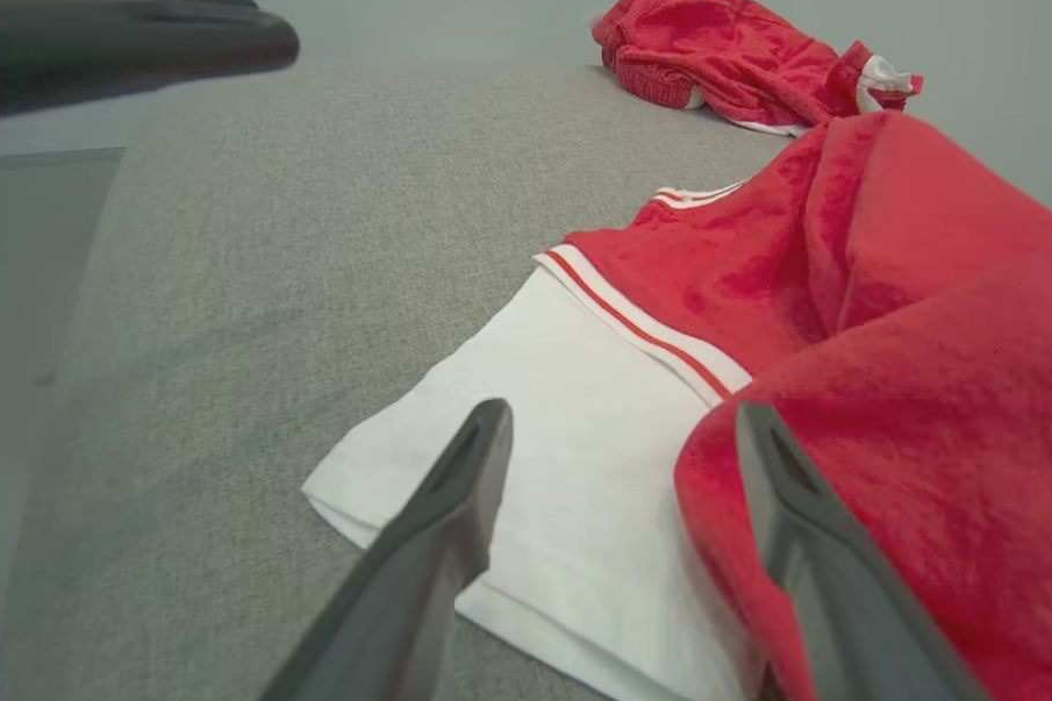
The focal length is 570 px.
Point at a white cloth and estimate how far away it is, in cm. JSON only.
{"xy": [581, 478], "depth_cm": 17.6}
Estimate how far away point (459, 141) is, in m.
0.311
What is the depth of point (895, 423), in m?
0.122
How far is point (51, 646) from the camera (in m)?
0.141
